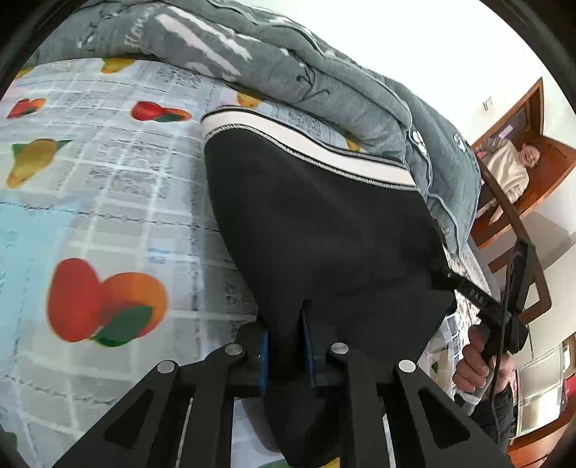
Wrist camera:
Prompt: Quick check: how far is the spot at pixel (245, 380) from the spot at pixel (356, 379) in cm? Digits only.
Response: 4

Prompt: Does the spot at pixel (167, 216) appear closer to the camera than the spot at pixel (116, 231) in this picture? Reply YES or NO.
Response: NO.

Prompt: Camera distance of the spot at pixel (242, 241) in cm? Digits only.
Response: 13

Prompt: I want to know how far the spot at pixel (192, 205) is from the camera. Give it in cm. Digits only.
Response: 17

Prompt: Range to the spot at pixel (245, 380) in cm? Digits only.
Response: 7

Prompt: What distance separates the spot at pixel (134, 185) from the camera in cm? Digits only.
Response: 14

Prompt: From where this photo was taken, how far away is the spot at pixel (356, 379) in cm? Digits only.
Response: 6

